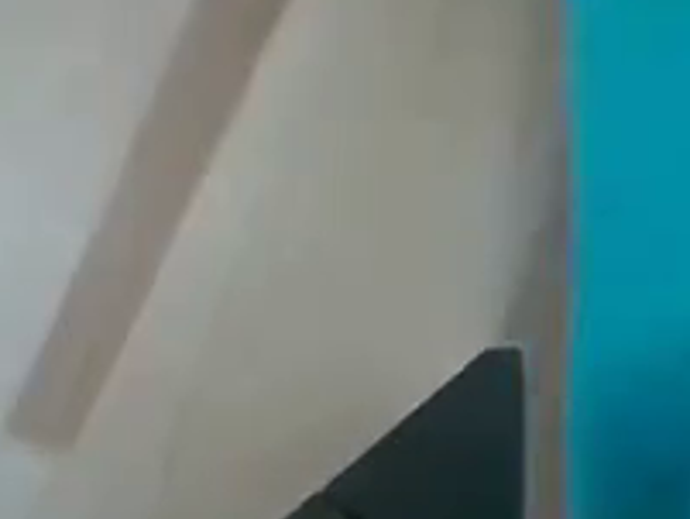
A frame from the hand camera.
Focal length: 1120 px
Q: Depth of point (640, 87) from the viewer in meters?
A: 0.131
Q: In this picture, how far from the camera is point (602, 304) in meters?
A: 0.124
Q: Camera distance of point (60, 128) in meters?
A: 0.144
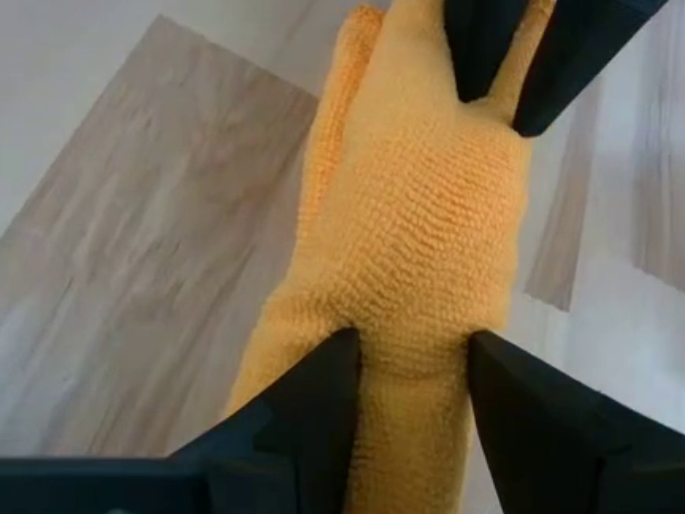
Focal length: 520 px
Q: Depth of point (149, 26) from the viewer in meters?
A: 0.142
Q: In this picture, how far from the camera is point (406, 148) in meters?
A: 0.112
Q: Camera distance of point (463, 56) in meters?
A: 0.119
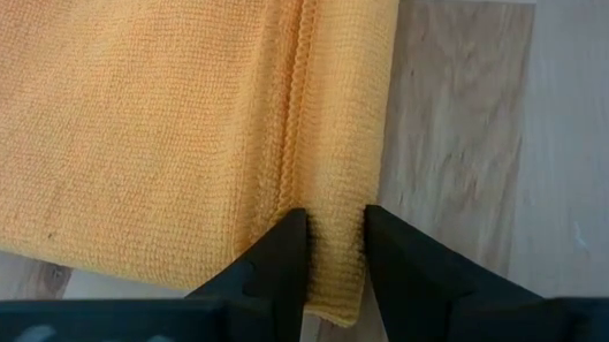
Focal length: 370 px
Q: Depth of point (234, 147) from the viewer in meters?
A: 0.113
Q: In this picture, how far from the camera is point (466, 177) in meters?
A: 0.109
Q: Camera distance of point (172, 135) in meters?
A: 0.119
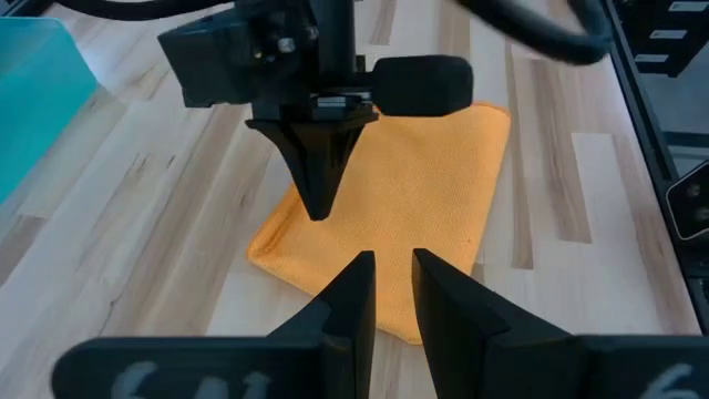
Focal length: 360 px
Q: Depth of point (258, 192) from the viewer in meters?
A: 0.302
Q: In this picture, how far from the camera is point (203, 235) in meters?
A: 0.282
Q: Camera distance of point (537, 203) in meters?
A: 0.279
